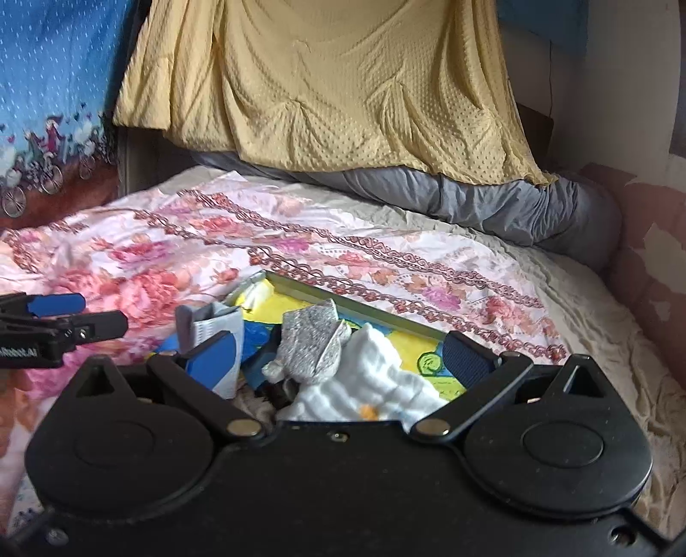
(1) What's the distance to the spot at (309, 108) from the camera position, in millimetres? Answer in a sentence.
Solution: The distance from the camera to the spot at (309, 108) is 950 millimeters.
(2) Between the spot at (332, 7) and the spot at (333, 491), which is further from where the shot was taken? Answer in a sentence.
Solution: Comparing the spot at (333, 491) with the spot at (332, 7), the object at greater depth is the spot at (332, 7).
(3) Can you measure the spot at (332, 7) to the spot at (309, 108), in millimetres? Answer in a sentence.
Solution: A straight line from the spot at (332, 7) to the spot at (309, 108) would be 568 millimeters long.
(4) which is nearer, the spot at (294, 243) or the spot at (534, 199)
Answer in a sentence.
Solution: Of the spot at (294, 243) and the spot at (534, 199), the lower depth value goes to the spot at (294, 243).
